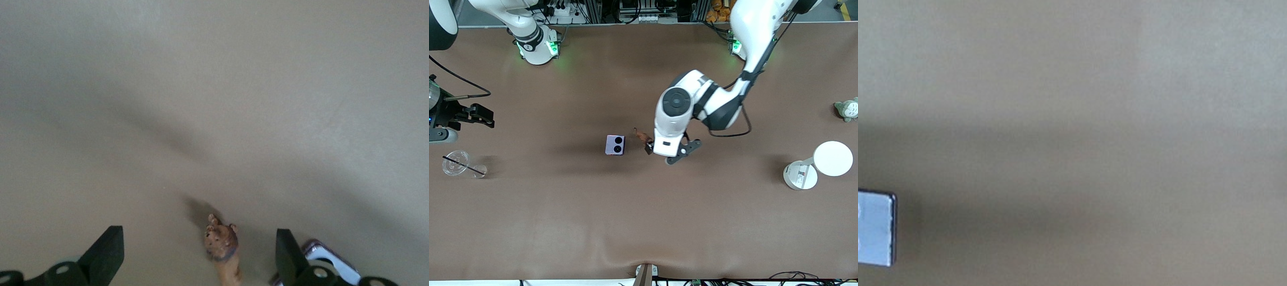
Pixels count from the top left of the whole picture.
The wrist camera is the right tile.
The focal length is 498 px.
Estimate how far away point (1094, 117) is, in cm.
54.5
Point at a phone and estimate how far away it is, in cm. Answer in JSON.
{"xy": [861, 227], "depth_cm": 55.7}
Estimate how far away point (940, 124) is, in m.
0.550
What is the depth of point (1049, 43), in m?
0.530
